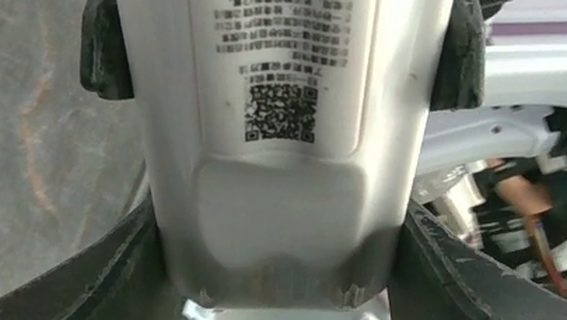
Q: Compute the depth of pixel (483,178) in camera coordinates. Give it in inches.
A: 60.5 inches
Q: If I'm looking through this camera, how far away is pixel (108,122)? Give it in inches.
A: 21.1 inches
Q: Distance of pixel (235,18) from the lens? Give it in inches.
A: 3.3 inches
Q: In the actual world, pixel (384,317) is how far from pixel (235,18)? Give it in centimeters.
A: 87.5 centimeters
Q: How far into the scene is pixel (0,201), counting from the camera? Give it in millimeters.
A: 410 millimeters
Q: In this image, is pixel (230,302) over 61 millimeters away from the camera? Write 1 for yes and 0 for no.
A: 1
